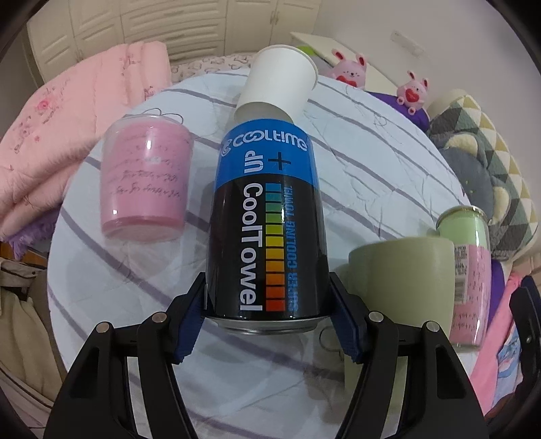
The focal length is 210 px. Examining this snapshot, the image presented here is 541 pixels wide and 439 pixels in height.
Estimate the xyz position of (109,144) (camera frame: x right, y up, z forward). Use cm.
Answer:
(-9.7, 4.8, 9.6)

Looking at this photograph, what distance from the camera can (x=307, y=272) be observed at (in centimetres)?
8.5

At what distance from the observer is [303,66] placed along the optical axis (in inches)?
6.00

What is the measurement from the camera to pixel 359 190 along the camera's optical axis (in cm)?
17.7

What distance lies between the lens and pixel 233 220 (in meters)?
0.091

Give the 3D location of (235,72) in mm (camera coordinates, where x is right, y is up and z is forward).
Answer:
(-41, 203, 228)

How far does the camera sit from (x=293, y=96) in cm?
14.8

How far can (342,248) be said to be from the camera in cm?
15.2

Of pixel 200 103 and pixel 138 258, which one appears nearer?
pixel 138 258

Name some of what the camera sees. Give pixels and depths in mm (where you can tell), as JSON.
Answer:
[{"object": "white paper cup", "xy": [277, 84], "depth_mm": 140}, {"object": "green mug", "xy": [402, 287], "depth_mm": 83}, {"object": "pink quilt", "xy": [68, 142]}, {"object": "pink clear cup", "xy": [145, 182]}]

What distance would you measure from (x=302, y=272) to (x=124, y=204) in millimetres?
94

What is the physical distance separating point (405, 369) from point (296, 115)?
185 millimetres

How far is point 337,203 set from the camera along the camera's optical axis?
0.167m

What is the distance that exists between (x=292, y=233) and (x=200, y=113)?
170 millimetres

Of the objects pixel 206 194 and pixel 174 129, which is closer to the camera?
pixel 174 129

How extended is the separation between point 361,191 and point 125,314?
0.709 ft

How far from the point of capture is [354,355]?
0.061 metres

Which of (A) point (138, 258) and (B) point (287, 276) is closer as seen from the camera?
(B) point (287, 276)
